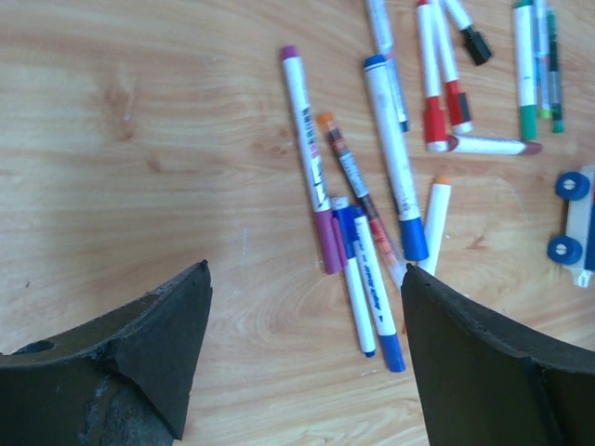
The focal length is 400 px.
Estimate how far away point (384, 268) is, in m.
0.287
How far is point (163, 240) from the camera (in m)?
0.211
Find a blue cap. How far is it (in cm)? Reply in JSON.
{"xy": [389, 341], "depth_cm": 27.9}
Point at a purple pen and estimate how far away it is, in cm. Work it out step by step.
Pixel: (290, 59)
Opposite edges: (288, 47), (336, 272)
Apparent span = sqrt((336 - 288)^2 + (272 - 47)^2) = 230 px
Physical span ≈ 13.9 cm
Distance = focal length * physical span / apparent span = 400 * 13.9 / 230 = 24.2 cm
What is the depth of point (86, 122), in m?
0.192
